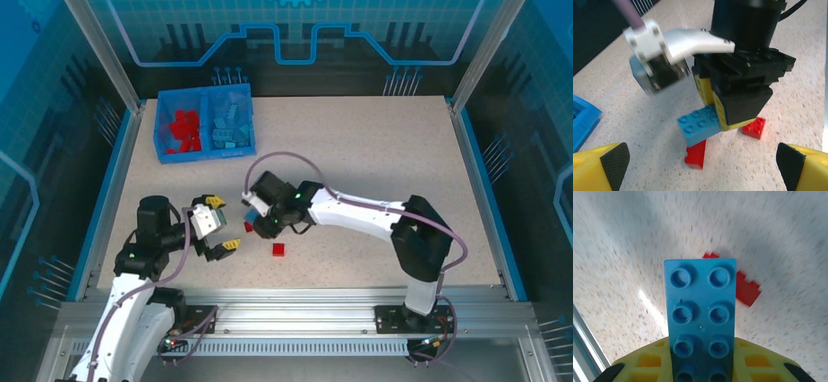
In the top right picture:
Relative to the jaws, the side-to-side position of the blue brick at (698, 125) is 0.5 centimeters to the left.
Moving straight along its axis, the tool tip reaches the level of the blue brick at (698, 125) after 7.4 centimeters.
